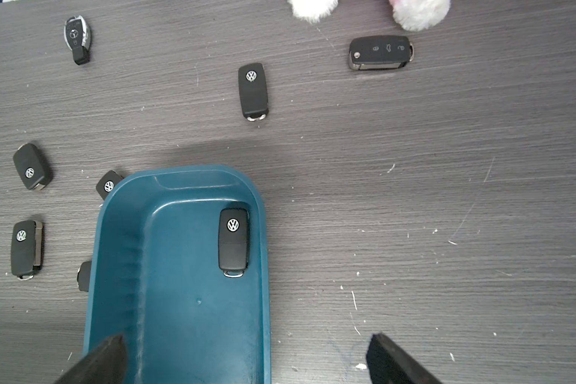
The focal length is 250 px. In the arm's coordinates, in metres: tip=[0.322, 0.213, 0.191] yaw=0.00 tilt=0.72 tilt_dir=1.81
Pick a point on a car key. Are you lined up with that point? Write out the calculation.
Car key: pixel (376, 52)
Going straight down, the gripper lands at: (290, 294)
Gap right in the picture ≈ 0.105 m
Gap up in the picture ≈ 0.251 m
Picture right, in the arm's axes = (cos(yaw), sin(yaw)) = (cos(0.00), sin(0.00)) = (1.000, 0.000)
Picture up, in the arm's axes = (-sin(yaw), cos(yaw)) = (0.000, 1.000)
Move = gap right × picture right + gap up × picture up = 0.105 × (1.000, 0.000) + 0.251 × (0.000, 1.000) = (0.105, 0.251) m
New position = tip + move = (0.322, 0.213) + (0.105, 0.251) = (0.427, 0.464) m
Distance to move = √(0.105² + 0.251²) = 0.272 m
Lined up (within 0.02 m)? 0.272 ≥ 0.02, so no
